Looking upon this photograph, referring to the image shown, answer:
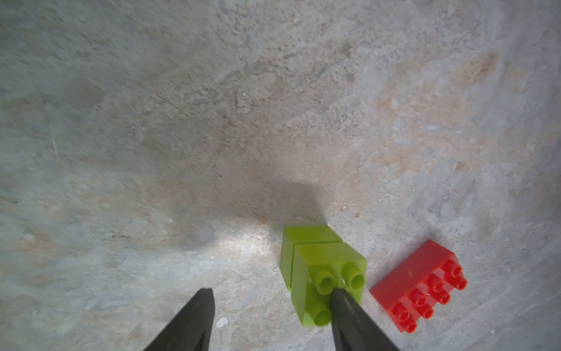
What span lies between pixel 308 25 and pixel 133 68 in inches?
3.29

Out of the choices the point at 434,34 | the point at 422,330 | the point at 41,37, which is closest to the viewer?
the point at 41,37

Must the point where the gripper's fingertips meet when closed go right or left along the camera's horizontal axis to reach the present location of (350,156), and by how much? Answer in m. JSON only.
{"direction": "right", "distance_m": 0.048}

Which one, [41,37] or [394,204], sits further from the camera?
[394,204]

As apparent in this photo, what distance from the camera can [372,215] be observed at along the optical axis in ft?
0.446

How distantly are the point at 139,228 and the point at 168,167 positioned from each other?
0.115ft

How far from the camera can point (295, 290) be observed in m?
0.101

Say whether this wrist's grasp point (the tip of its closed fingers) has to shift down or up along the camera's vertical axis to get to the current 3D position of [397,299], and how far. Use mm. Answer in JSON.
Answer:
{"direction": "down", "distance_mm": 26}

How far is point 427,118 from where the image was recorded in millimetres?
124

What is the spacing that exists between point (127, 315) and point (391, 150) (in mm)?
187

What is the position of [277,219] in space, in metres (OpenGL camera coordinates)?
(0.003, -0.020, -0.121)

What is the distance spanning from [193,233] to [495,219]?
0.783 ft

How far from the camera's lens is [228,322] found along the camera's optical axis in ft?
0.438

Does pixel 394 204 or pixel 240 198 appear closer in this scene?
pixel 240 198

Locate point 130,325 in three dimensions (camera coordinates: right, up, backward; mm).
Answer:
(-86, -80, -118)

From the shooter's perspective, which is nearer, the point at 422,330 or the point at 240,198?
the point at 240,198

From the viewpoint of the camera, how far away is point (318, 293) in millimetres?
90

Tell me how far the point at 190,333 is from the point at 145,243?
0.062m

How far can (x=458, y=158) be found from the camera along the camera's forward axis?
5.45 inches

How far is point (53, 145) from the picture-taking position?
87 mm

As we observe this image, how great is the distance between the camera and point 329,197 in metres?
0.125

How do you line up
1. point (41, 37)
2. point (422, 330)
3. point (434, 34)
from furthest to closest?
1. point (422, 330)
2. point (434, 34)
3. point (41, 37)

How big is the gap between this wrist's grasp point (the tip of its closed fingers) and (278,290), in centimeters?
4.4

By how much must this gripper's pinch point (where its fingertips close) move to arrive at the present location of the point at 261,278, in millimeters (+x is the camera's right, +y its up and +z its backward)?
(-7, -8, -35)

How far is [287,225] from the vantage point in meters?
0.124

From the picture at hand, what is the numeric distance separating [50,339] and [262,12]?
0.198 m

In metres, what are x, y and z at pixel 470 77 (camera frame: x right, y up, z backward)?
(0.124, 0.063, -0.123)
